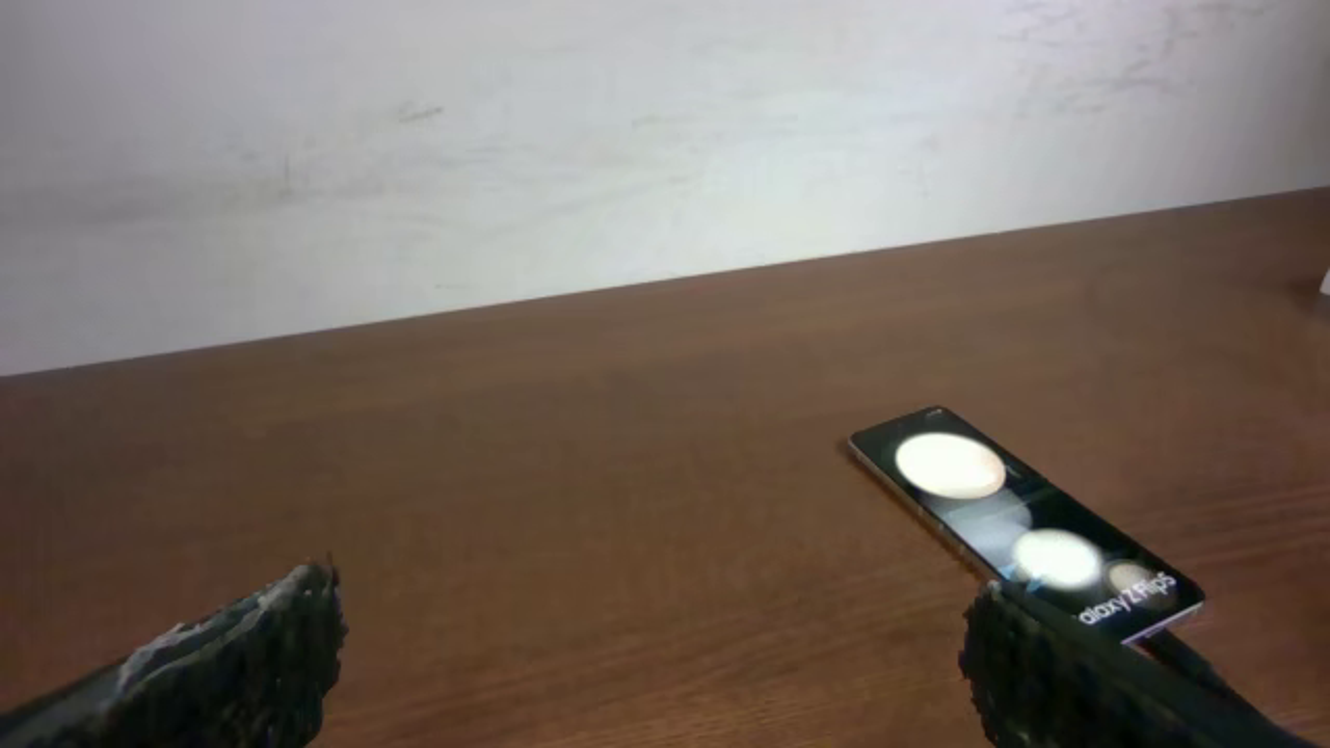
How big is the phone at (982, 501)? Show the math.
Physical size ≈ 16.5 cm
Opposite edges: (876, 427), (1159, 626)
Size in pixels = √((1159 − 876)² + (626 − 427)²) = 346 px
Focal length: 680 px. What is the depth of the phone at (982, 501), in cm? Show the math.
Depth = focal length × physical size / size in pixels = 680 × 16.5 / 346 = 32.4 cm
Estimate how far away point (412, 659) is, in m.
0.293
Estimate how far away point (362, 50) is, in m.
0.499
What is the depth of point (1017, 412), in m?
0.418
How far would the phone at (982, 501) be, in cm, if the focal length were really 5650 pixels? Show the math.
Depth = focal length × physical size / size in pixels = 5650 × 16.5 / 346 = 269.4 cm
